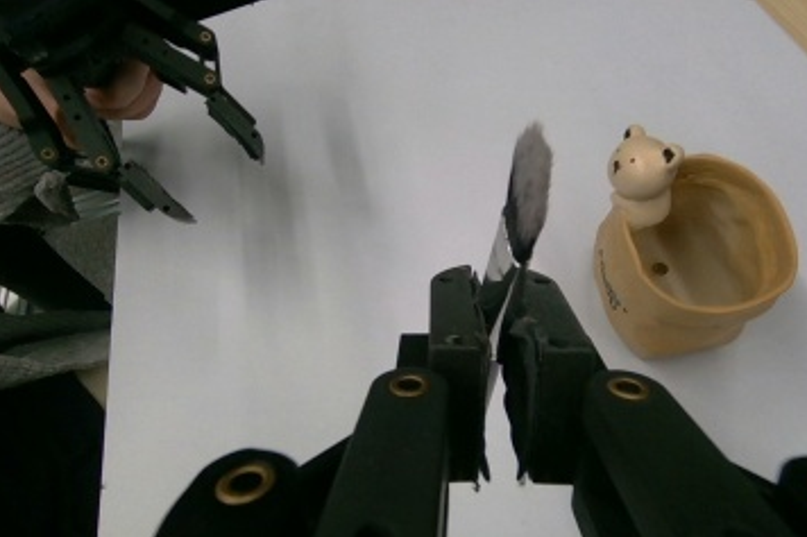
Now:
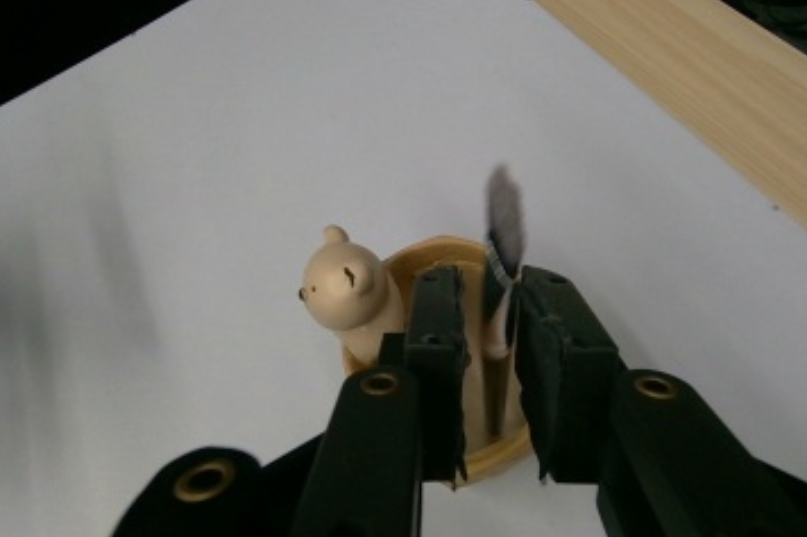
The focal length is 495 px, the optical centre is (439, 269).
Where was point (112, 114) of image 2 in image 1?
[353, 27]
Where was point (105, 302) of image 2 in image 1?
[342, 173]
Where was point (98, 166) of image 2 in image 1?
[340, 66]
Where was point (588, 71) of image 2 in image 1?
[795, 69]
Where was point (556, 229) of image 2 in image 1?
hidden
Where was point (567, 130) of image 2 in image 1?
[769, 115]
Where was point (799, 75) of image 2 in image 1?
out of view
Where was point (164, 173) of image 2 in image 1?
[398, 82]
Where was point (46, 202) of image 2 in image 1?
[293, 87]
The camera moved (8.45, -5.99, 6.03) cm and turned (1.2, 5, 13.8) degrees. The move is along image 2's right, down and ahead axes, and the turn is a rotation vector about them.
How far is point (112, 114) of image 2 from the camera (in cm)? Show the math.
In image 1: (353, 27)
Lens distortion: small
Corrected for the turn = (353, 27) rotated by (-1.2, -5, -13.8) degrees = (254, 67)
Disparity in x = 254 - 112 = 142 px
Pixels from centre = 254 - 439 = -185 px
Depth = (focal length × move right - pixels from centre × move ahead) / disparity = (495 × 8.45 - (-185) × 6.03) / 142 = (4182.75 - (-1115.55)) / 142 = 5298.3 / 142 = 37.3 cm
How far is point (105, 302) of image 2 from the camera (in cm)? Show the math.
In image 1: (342, 173)
Lens distortion: small
Corrected for the turn = (342, 173) rotated by (-1.2, -5, -13.8) degrees = (278, 213)
Disparity in x = 278 - 105 = 173 px
Pixels from centre = 278 - 439 = -161 px
Depth = (focal length × move right - pixels from centre × move ahead) / disparity = (495 × 8.45 - (-161) × 6.03) / 173 = (4182.75 - (-970.83)) / 173 = 5153.58 / 173 = 29.8 cm
